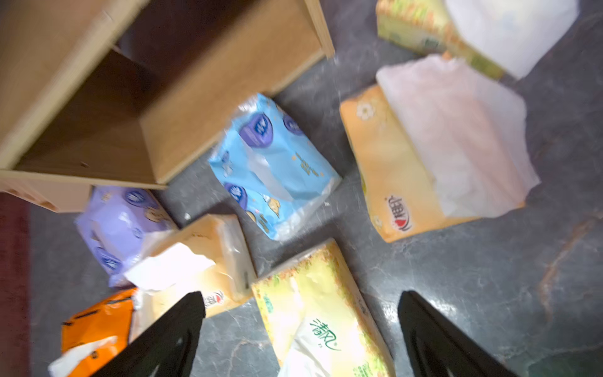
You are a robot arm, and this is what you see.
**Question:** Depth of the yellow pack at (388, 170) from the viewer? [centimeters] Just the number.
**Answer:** 17.2

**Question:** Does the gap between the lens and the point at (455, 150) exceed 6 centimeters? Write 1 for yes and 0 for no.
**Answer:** 1

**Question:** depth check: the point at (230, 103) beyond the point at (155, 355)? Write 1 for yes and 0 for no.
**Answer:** 1

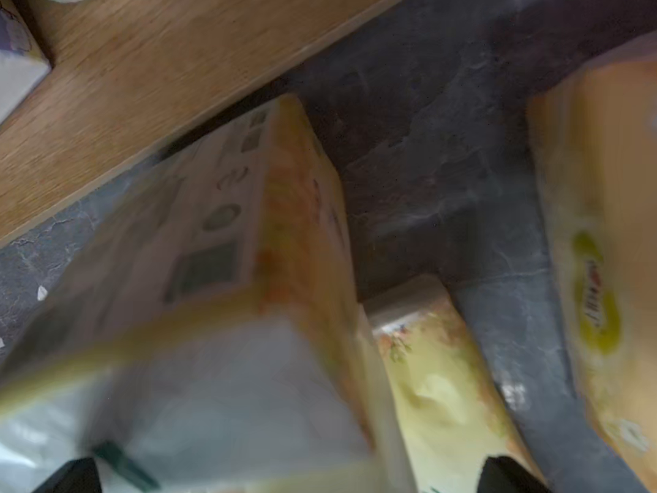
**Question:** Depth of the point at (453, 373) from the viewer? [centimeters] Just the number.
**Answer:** 14.1

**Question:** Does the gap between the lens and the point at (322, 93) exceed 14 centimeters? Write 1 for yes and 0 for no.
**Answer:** 1

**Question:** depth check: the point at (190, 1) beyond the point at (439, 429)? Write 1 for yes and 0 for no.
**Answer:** 1

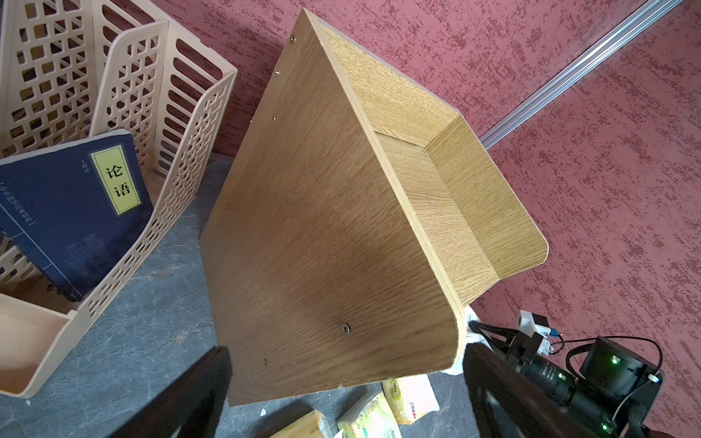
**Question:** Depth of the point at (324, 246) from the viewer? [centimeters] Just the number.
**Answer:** 19.5

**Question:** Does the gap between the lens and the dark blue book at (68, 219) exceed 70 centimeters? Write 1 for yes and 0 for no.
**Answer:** 0

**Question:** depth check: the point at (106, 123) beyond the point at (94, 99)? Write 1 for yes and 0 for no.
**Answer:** 0

